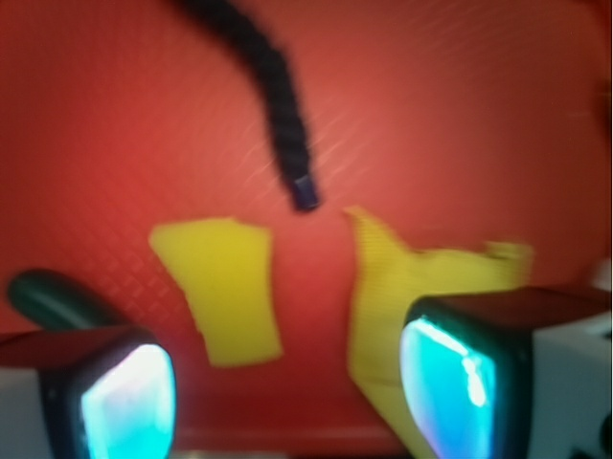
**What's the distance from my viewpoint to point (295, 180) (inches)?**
Its depth is about 5.3 in.

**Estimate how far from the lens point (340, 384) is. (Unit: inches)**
Somewhere near 5.5 in.

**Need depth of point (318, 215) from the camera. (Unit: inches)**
Roughly 5.7 in from the viewpoint.

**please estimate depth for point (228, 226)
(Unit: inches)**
Somewhere near 5.5 in.

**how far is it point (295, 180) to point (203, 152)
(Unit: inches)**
Roughly 1.8 in.

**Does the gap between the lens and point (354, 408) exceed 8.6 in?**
No

